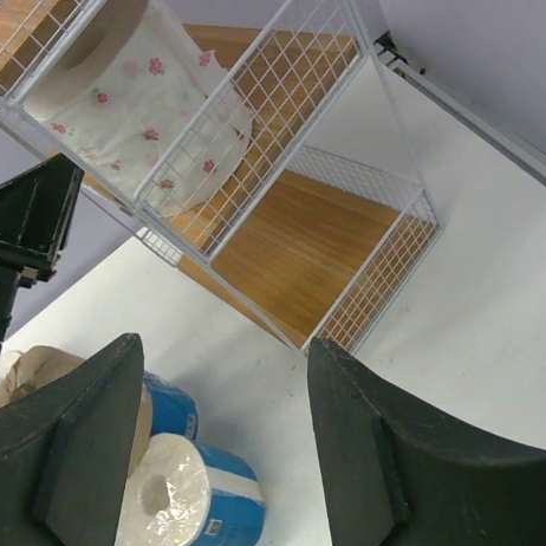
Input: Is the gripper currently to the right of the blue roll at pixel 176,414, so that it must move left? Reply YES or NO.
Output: YES.
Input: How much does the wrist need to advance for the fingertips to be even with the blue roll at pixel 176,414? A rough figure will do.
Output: 17 cm.
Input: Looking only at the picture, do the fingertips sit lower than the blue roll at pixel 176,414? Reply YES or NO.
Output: NO.
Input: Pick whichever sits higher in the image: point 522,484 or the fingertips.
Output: The fingertips.
